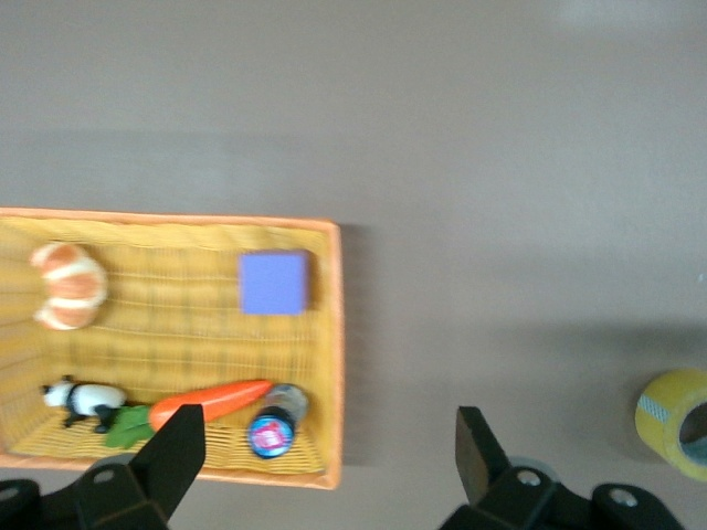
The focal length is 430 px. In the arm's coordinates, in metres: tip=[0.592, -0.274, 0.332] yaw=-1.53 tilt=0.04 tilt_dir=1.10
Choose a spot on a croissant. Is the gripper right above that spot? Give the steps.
Croissant: at (74, 278)
Where the gripper would land: (359, 304)
Error right in the picture ≈ -0.303 m
Error up in the picture ≈ 0.039 m
Picture right, in the arm's axes = (cos(yaw), sin(yaw)) = (cos(-1.53), sin(-1.53)) = (0.041, -0.999)
Picture up, in the arm's axes = (-sin(yaw), cos(yaw)) = (0.999, 0.041)
Move = error right × picture right + error up × picture up = -0.303 × (0.041, -0.999) + 0.039 × (0.999, 0.041) = (0.027, 0.304) m
New position = tip + move = (0.592, -0.274) + (0.027, 0.304) = (0.619, 0.030) m
Distance to move = √(0.027² + 0.304²) = 0.305 m
Lined up (within 0.02 m)? 0.305 ≥ 0.02, so no
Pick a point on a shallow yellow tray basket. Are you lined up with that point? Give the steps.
Shallow yellow tray basket: at (170, 331)
Where the gripper would land: (359, 304)
Error right in the picture ≈ -0.224 m
Error up in the picture ≈ -0.030 m
Picture right, in the arm's axes = (cos(yaw), sin(yaw)) = (cos(-1.53), sin(-1.53)) = (0.041, -0.999)
Picture up, in the arm's axes = (-sin(yaw), cos(yaw)) = (0.999, 0.041)
Move = error right × picture right + error up × picture up = -0.224 × (0.041, -0.999) + (-0.030) × (0.999, 0.041) = (-0.039, 0.223) m
New position = tip + move = (0.592, -0.274) + (-0.039, 0.223) = (0.553, -0.051) m
Distance to move = √((-0.039)² + 0.223²) = 0.226 m
Lined up (within 0.02 m)? 0.226 ≥ 0.02, so no
